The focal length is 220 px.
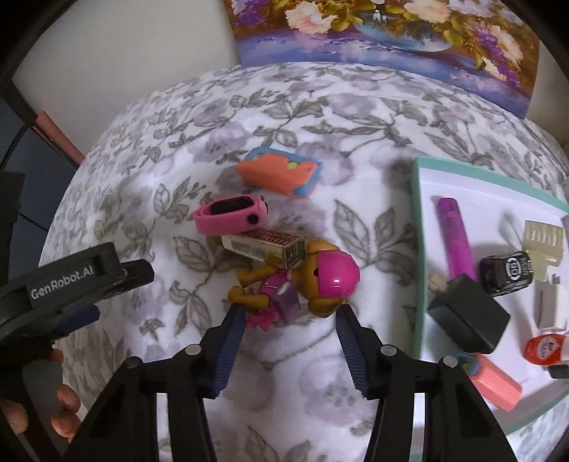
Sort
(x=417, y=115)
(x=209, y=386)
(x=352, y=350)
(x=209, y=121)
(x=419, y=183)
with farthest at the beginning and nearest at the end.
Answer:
(x=209, y=121), (x=417, y=115), (x=419, y=183), (x=352, y=350), (x=209, y=386)

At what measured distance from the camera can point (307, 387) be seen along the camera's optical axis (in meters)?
0.132

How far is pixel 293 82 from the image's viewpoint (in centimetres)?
25.9

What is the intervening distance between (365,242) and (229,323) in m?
0.115

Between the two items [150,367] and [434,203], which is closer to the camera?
[150,367]

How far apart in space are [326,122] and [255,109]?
0.104 meters

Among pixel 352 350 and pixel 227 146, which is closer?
pixel 352 350

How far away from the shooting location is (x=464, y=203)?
14.9 cm

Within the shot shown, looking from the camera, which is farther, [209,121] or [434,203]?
[209,121]

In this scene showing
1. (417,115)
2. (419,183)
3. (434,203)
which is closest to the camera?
(419,183)

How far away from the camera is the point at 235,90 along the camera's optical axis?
0.933 ft

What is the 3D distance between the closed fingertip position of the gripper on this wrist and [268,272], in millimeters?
27

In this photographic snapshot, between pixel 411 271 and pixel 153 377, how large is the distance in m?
0.169

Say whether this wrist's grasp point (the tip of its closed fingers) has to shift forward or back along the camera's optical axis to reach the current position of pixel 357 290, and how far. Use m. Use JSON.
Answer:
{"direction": "forward", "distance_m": 0.020}

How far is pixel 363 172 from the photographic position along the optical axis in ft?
0.593

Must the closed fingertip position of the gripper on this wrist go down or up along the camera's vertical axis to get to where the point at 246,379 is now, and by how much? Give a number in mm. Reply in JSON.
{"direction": "down", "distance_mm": 60}

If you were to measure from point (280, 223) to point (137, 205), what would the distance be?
0.650 ft

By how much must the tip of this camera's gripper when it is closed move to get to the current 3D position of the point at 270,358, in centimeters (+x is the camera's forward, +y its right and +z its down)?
(1.5, -1.4, 4.2)

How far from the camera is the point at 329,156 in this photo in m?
0.194

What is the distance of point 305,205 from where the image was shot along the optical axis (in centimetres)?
18.1

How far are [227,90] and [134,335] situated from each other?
38.7 centimetres

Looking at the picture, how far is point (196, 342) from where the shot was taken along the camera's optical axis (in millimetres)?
158

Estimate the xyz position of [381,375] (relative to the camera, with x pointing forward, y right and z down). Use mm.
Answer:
(65, 34, 45)

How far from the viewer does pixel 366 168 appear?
18.1 cm

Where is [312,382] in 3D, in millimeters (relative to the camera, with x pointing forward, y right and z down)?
(133, 17, 92)

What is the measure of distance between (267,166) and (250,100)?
169mm

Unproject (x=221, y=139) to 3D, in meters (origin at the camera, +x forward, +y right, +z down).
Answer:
(0.230, -0.081, -0.133)
